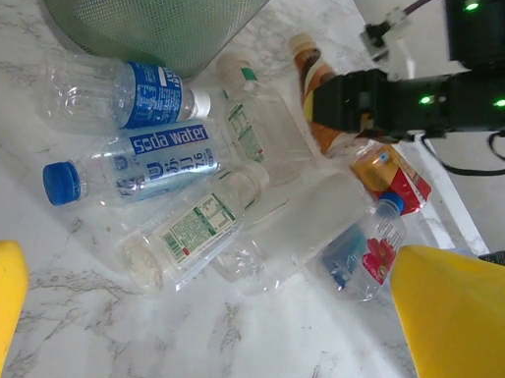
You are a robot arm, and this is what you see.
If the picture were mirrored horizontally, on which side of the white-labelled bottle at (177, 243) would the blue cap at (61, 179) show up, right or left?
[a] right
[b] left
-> [a]
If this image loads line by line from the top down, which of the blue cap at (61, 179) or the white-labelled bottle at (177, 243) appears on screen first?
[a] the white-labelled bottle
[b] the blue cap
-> [b]
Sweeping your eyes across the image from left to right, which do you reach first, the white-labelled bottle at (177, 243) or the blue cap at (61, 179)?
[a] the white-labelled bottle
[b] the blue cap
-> [b]
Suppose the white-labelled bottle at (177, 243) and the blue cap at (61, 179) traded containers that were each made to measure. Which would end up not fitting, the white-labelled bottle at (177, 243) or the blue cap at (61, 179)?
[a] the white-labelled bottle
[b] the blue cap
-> [a]
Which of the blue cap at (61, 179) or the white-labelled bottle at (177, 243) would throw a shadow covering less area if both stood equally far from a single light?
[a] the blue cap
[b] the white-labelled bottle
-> [a]
